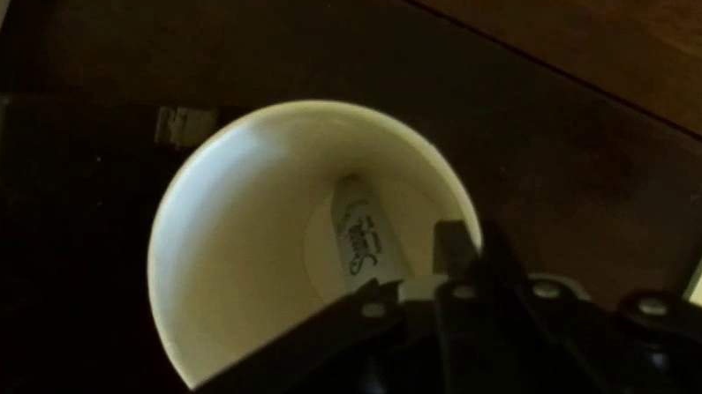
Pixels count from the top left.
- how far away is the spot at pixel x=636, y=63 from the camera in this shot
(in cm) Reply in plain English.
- Estimated at 36.8 centimeters.
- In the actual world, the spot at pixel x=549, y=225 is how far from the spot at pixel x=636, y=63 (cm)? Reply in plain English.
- It comes to 10.5 centimeters.
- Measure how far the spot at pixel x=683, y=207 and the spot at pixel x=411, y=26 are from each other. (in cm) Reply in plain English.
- Looks like 19.3 centimeters.
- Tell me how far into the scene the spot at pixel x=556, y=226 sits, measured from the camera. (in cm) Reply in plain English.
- The spot at pixel x=556, y=226 sits about 39.1 centimeters away.
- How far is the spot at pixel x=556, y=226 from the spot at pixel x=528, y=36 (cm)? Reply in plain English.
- It's about 11.6 centimeters.
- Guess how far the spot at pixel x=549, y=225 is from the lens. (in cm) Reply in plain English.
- Its depth is about 39.2 centimeters.
